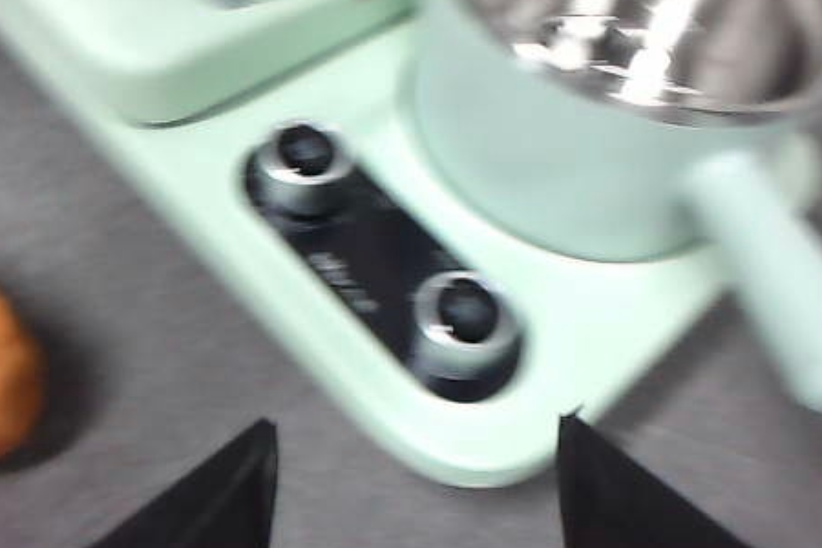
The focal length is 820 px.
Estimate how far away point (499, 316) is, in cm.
28.0
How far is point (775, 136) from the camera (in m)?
0.276
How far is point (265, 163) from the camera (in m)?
0.300
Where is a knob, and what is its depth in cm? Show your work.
Pixel: (300, 167)
Endpoints: (256, 169), (351, 169)
Size in the image = 351 - 256 = 95 px
Real size ≈ 3.5 cm
Depth = focal length × real size / size in the image = 820 × 3.5 / 95 = 30.2 cm
